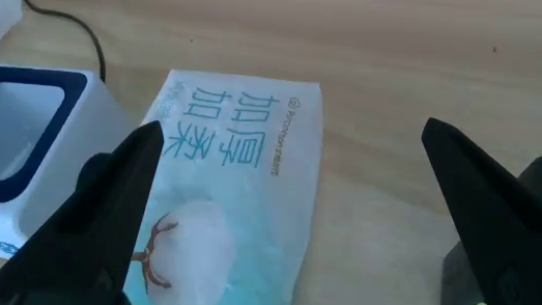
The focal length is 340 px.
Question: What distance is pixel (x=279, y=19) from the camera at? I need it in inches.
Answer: The camera is 12.6 inches from pixel (x=279, y=19).

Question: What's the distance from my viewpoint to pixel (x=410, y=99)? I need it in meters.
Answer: It's 0.244 meters away.

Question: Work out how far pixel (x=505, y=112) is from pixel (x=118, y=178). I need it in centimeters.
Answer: Estimated: 24.6 centimeters.

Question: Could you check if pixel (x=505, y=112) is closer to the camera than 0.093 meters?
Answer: No

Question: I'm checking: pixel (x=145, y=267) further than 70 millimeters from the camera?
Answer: Yes

